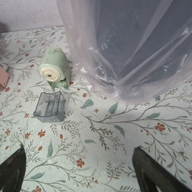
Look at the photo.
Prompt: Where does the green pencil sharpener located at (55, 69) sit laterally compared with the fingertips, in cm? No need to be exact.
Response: left by 6

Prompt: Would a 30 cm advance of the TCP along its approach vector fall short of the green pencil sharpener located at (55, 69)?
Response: No.

